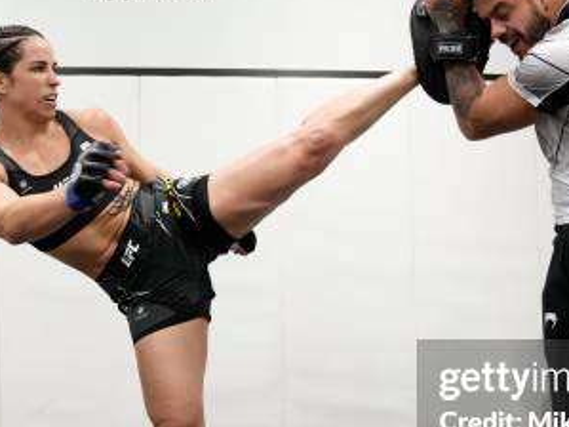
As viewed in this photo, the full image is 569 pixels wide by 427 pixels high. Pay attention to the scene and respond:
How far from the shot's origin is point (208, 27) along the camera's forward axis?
3.74 meters

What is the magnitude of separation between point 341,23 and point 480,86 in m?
1.94

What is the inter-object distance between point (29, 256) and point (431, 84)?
219 cm

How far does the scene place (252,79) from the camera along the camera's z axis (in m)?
3.72

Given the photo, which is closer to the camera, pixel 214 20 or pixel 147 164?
pixel 147 164

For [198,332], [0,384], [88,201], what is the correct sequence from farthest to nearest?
[0,384]
[198,332]
[88,201]

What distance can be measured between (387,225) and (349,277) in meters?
0.29

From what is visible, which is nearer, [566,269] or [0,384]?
[566,269]

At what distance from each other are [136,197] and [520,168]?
87.9 inches

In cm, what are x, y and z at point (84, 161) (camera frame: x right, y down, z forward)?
(-40, -10, 170)

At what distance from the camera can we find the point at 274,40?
12.4 feet

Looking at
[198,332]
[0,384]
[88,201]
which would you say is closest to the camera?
[88,201]

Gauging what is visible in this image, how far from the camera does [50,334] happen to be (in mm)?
3560

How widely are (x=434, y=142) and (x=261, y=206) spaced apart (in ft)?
6.31

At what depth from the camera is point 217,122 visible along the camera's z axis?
145 inches

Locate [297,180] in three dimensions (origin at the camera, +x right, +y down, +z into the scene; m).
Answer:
(0.03, -0.08, 1.98)

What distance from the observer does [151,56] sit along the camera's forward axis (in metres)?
3.70

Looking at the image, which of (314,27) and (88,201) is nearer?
(88,201)

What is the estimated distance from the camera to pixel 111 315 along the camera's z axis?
3.59m

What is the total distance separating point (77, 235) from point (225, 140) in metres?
1.68

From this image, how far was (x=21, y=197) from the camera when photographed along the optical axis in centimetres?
201

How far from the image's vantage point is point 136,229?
6.85 feet

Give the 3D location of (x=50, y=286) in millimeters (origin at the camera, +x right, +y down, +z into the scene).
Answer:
(-1006, 317, 3574)
